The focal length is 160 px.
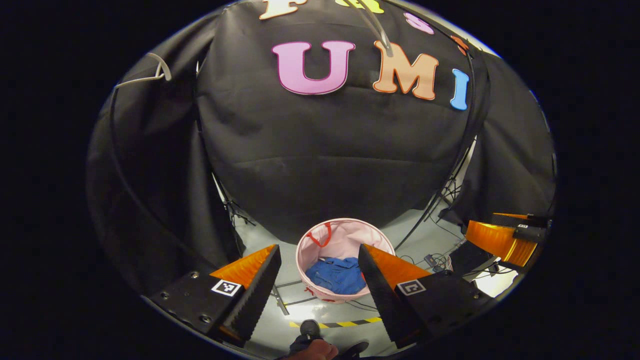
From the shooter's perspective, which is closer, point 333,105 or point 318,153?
point 333,105

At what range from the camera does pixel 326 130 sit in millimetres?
609

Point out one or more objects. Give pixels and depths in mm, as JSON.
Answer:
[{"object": "round pink laundry hamper", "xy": [344, 239], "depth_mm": 739}, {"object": "blue clothes", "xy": [336, 274], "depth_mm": 716}]

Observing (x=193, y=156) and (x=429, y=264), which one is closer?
(x=193, y=156)

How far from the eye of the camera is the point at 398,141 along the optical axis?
0.651 m

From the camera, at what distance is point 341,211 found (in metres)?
0.900

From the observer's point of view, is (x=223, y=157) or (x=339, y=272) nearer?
(x=223, y=157)

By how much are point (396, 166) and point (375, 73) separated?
501 mm

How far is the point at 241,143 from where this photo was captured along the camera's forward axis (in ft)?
1.920

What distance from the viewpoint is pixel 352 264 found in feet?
2.417

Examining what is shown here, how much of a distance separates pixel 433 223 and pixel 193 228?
5.801 feet

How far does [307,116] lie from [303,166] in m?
0.245

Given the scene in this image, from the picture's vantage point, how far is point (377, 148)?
669 millimetres

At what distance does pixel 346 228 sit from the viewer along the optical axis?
706mm

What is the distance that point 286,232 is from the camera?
3.209 ft

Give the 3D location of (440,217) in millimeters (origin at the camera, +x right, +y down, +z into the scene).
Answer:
(1167, 388, 1190)

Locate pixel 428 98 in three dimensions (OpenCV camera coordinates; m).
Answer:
(0.497, -0.438, 0.506)

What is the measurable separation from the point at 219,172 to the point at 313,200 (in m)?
0.502
